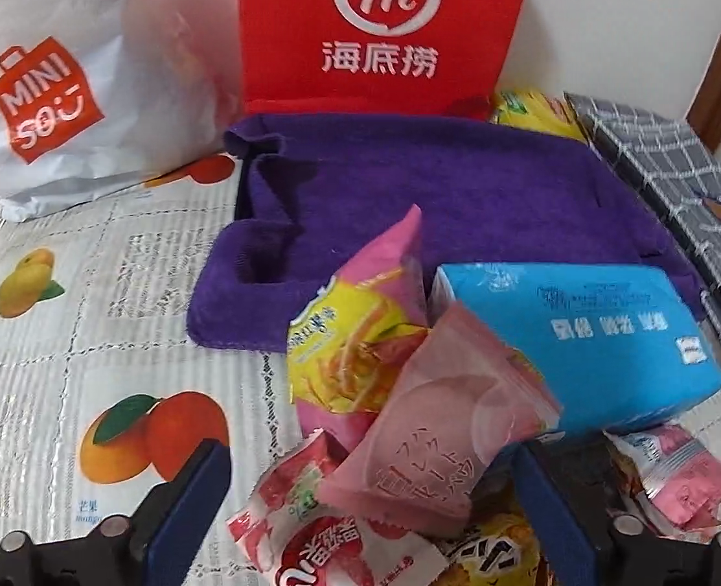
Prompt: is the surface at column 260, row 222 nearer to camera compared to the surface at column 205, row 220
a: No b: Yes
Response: b: Yes

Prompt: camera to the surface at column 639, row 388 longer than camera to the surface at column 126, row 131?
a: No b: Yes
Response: a: No

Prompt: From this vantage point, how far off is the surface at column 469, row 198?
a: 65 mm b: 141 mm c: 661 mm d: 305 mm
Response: d: 305 mm

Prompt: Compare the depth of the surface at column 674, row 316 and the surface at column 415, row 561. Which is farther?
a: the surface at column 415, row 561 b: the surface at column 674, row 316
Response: b: the surface at column 674, row 316

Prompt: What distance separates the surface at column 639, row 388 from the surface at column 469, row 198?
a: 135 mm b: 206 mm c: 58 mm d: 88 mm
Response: b: 206 mm

